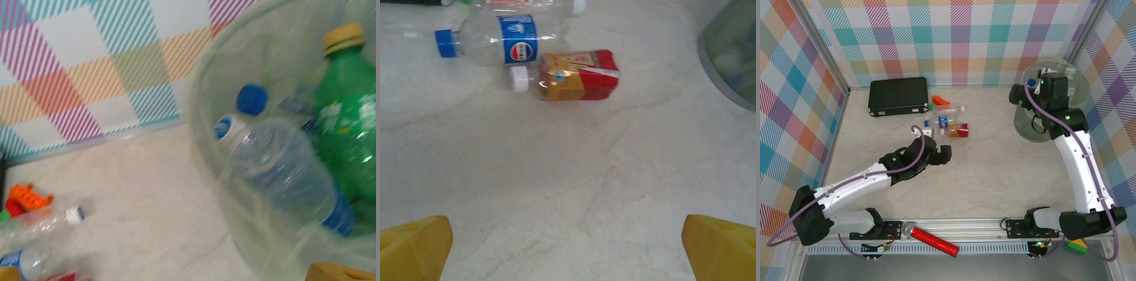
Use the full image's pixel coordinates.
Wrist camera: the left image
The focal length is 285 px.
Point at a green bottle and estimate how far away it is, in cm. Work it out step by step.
Pixel: (352, 136)
Edge pixels: (353, 23), (353, 202)
Size in the image = 202 - 23 = 179 px
Physical size ~ 15.9 cm
Depth = focal length * physical size / size in the image = 285 * 15.9 / 179 = 25.3 cm
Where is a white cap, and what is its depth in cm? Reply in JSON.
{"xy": [73, 215], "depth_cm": 48.1}
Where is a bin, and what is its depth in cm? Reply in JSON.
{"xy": [227, 152], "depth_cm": 21.5}
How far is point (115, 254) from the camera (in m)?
0.475
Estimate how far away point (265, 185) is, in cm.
19.2
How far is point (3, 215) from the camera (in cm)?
53.0
